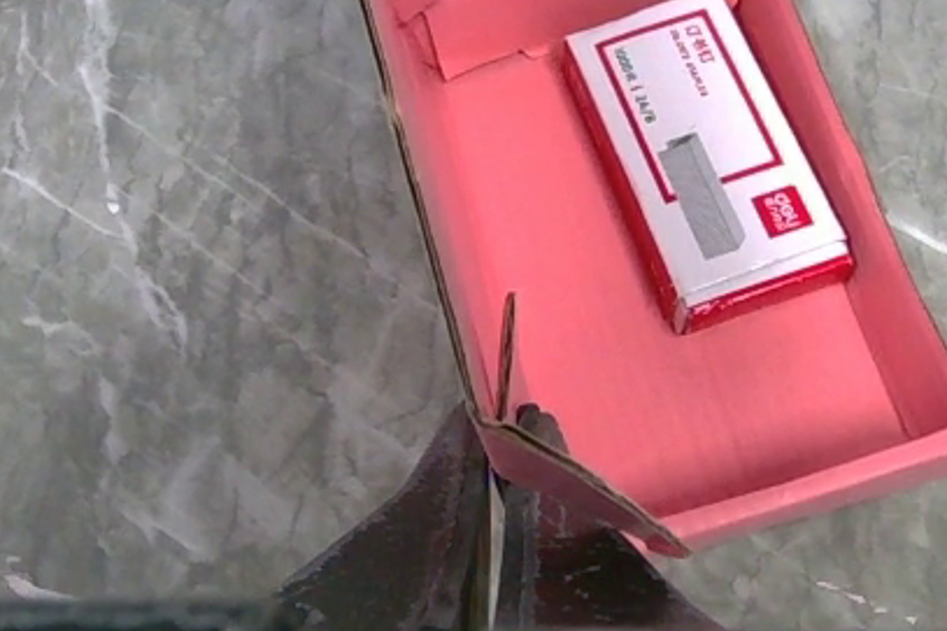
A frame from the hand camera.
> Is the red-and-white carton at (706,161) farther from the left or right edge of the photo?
left
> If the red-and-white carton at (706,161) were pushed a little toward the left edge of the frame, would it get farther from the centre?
no
